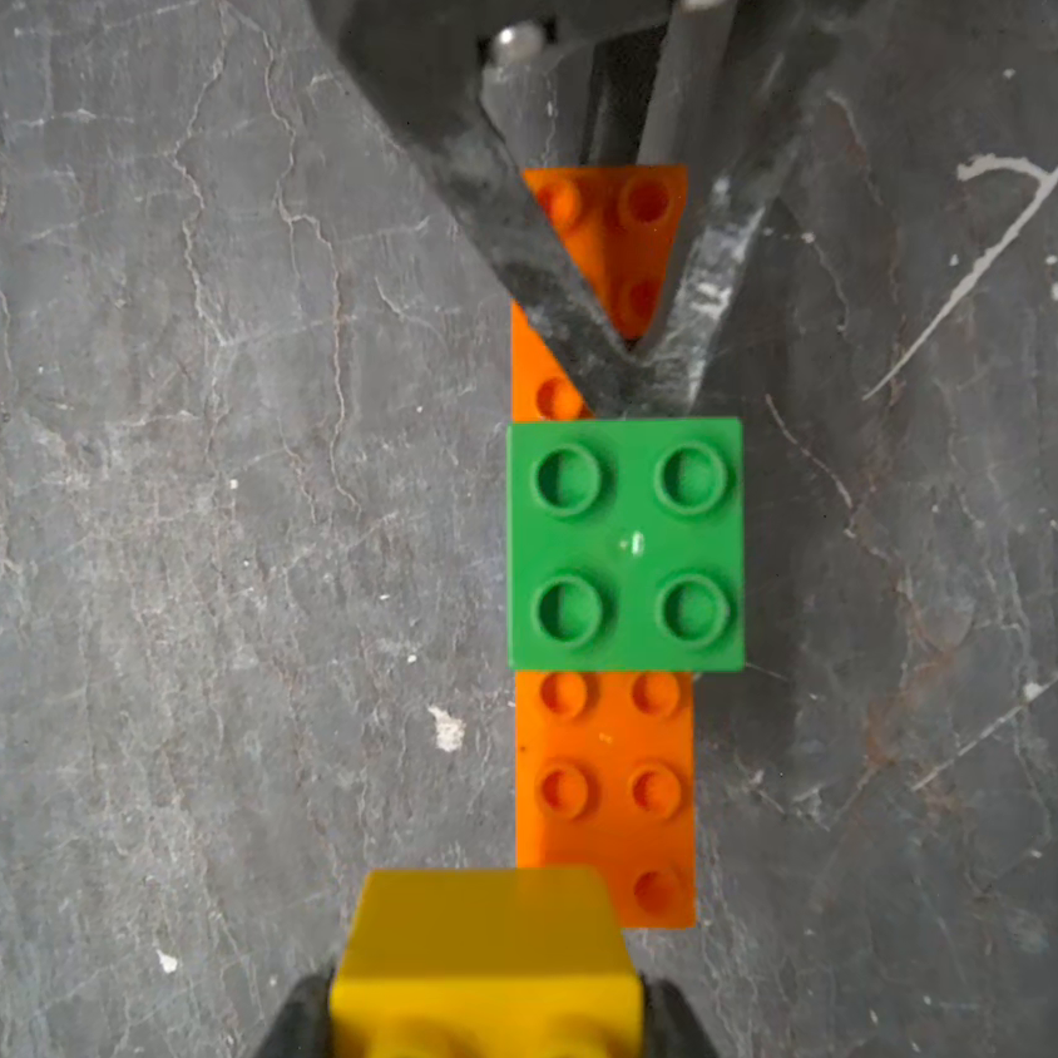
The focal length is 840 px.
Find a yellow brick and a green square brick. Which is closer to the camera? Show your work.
Yellow brick: at (483, 998), depth ~ 8.3 cm
Green square brick: at (624, 497), depth ~ 11.2 cm
Depths: 8.3 < 11.2
Closer to the camera: yellow brick
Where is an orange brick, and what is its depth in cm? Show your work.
Location: (599, 727)
Endpoints: (518, 800), (693, 800)
Apparent size = 693 - 518 = 175 px
True size ~ 3.0 cm
Distance = focal length * true size / apparent size = 840 * 3.0 / 175 = 14.4 cm
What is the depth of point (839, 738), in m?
0.204
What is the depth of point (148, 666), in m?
0.212
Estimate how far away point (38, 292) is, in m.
0.215
